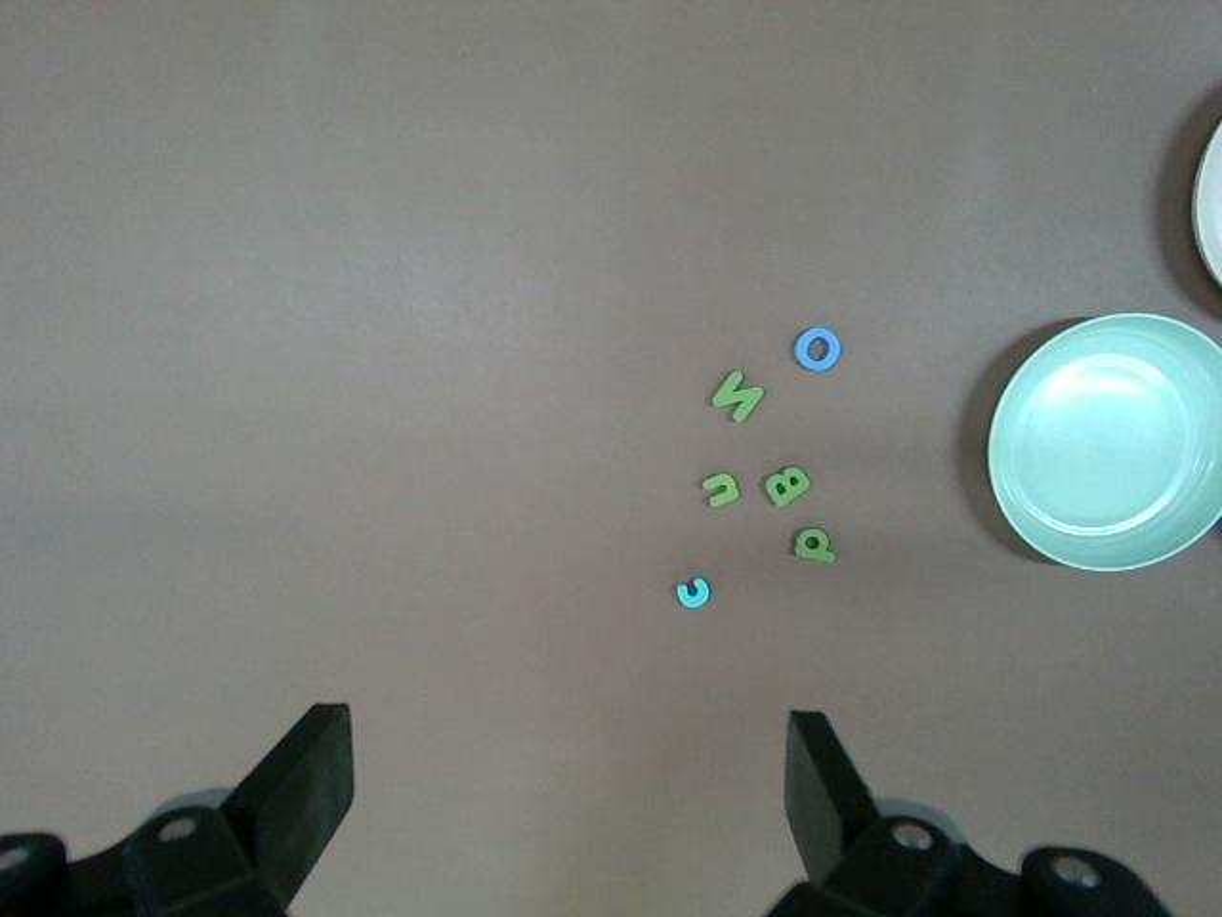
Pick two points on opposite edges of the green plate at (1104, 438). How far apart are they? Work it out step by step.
Physical size ~ 19.6 cm
Opposite edges: (1105, 318), (1105, 570)
Apparent size = 570 - 318 = 252 px
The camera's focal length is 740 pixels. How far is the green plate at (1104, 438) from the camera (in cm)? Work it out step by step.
Distance from the camera = focal length * physical size / apparent size = 740 * 19.6 / 252 = 57.6 cm
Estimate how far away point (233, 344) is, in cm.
58.5
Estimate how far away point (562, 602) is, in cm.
61.1
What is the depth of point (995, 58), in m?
0.548
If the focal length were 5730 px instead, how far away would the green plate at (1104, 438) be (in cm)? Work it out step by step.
Distance from the camera = focal length * physical size / apparent size = 5730 * 19.6 / 252 = 445.7 cm
